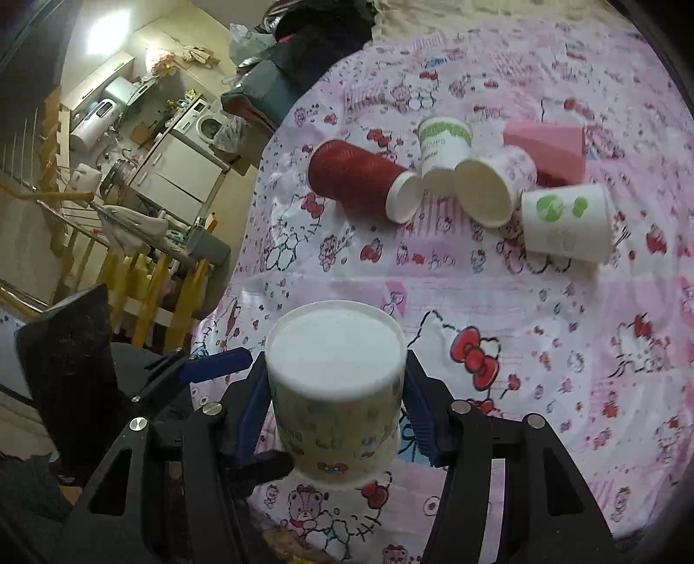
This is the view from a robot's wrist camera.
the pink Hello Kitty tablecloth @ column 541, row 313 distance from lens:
0.175 meters
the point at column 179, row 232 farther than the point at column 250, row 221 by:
1.617 meters
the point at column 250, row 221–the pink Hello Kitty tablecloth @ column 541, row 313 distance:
0.500 meters
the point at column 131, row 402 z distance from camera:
0.127 meters
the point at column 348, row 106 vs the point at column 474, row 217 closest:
the point at column 474, row 217
